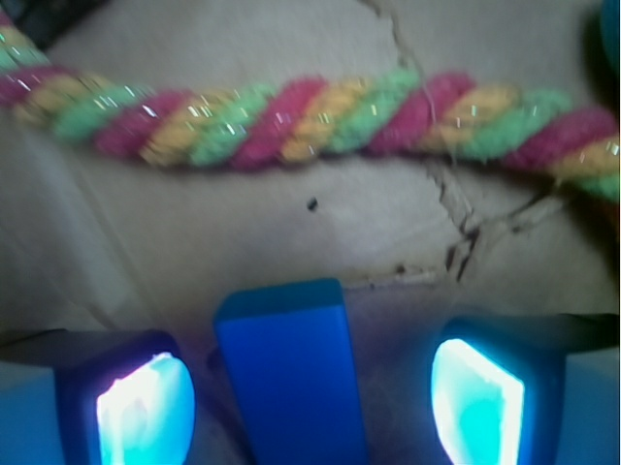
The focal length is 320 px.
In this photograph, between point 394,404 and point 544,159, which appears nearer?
point 544,159

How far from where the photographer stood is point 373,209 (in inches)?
3.24

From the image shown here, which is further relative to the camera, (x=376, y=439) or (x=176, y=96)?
(x=376, y=439)

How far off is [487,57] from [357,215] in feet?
0.169

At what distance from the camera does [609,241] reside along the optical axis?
77mm

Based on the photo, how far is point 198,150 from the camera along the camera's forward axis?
0.227 ft

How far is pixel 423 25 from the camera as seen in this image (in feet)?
0.249

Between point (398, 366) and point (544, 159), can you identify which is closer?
point (544, 159)

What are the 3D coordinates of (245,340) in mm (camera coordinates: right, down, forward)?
(-11, 23, 71)

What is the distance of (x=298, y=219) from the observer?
0.276 feet

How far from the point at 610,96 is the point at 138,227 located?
13.3 centimetres

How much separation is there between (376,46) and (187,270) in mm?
77

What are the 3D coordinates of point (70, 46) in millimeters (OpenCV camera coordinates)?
(-63, -54, 83)

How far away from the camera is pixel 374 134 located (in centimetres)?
6.7

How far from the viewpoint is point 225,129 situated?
0.219 feet

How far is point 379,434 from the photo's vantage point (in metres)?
0.092

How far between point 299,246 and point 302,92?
0.125 ft

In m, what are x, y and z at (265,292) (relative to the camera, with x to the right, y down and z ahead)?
(-0.008, 0.014, 0.084)

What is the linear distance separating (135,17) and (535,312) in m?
0.134

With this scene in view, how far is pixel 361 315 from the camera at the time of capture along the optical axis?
8.7cm

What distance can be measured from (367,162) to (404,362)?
0.056 meters
